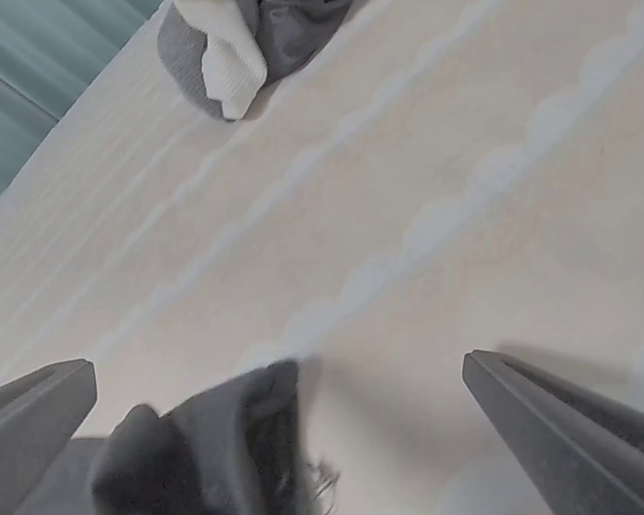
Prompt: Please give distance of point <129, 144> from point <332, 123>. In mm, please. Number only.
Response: 305

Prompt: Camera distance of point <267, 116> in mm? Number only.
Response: 243

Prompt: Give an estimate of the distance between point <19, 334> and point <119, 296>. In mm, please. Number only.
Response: 203

